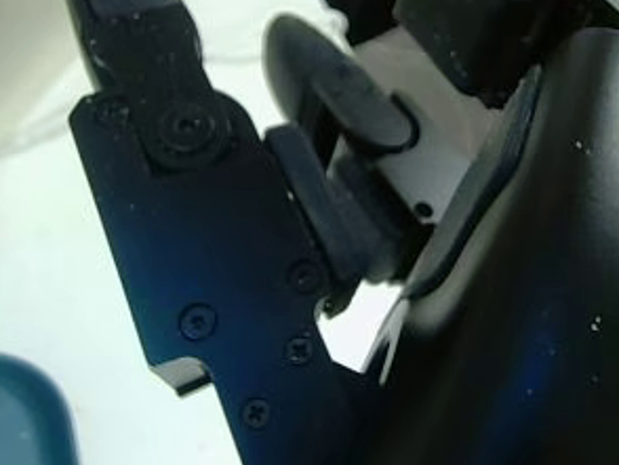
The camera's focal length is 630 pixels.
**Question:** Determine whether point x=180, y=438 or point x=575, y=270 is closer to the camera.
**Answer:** point x=575, y=270

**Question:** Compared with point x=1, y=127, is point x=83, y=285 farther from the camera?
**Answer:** yep

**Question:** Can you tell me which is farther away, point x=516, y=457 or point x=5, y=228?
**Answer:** point x=5, y=228

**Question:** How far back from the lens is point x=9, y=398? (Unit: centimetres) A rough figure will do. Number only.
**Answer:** 26

